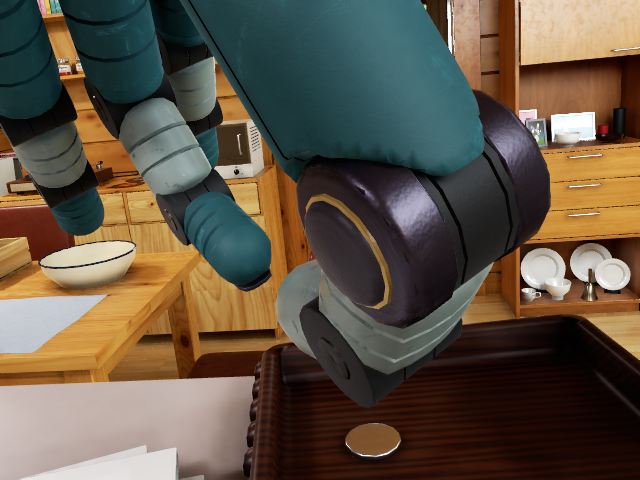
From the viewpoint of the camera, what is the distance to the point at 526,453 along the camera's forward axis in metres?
0.23

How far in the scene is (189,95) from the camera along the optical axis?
0.29 metres

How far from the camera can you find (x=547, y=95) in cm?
309.6

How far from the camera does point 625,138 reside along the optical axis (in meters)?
2.96

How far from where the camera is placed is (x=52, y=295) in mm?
1684

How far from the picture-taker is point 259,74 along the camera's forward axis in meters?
0.10

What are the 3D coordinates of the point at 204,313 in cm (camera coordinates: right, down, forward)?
(-60.3, 38.4, 305.7)

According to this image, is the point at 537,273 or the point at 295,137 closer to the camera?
the point at 295,137

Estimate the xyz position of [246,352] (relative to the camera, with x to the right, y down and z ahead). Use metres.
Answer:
(-0.233, 0.357, 1.857)

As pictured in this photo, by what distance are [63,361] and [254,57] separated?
4.345ft

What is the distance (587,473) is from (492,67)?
124.24 inches

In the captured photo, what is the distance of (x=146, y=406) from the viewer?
12.25 inches

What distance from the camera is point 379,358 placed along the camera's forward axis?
13.1cm

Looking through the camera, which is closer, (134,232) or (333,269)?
(333,269)

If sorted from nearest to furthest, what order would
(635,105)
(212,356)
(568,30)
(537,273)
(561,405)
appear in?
(561,405) → (212,356) → (568,30) → (635,105) → (537,273)

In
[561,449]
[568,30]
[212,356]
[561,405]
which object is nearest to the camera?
[561,449]

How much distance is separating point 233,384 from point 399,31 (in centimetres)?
26.5

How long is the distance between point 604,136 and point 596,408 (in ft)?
9.58

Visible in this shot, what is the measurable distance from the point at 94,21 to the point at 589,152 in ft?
9.73

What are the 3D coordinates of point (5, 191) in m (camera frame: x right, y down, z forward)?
(-2.964, -0.457, 5.516)

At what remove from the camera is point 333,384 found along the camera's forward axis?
30.0 centimetres

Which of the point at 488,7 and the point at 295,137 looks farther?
the point at 488,7

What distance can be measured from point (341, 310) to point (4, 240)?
7.168 feet
